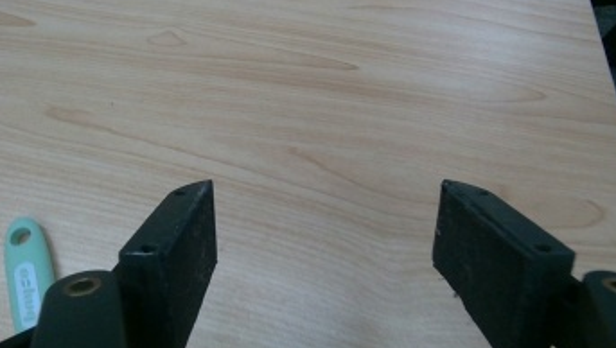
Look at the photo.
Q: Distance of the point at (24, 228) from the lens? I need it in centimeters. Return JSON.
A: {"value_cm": 14.9}
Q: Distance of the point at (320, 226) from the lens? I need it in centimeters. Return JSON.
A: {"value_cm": 16.2}
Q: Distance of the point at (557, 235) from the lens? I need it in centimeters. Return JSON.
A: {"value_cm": 16.8}
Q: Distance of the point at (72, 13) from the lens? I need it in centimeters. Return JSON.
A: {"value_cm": 21.4}
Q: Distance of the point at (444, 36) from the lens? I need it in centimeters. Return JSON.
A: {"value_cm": 22.3}
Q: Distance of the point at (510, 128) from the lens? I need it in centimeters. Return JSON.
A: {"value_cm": 19.4}
